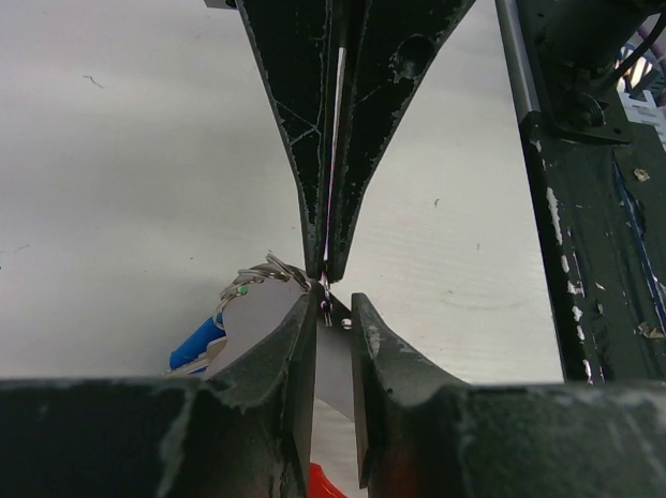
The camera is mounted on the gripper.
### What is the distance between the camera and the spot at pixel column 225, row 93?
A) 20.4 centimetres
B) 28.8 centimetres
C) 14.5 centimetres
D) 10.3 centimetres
B)

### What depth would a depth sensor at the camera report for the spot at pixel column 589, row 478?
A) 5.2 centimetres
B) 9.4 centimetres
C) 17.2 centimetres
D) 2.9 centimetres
D)

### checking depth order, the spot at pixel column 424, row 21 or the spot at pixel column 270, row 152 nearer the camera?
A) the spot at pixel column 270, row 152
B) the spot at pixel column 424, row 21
B)

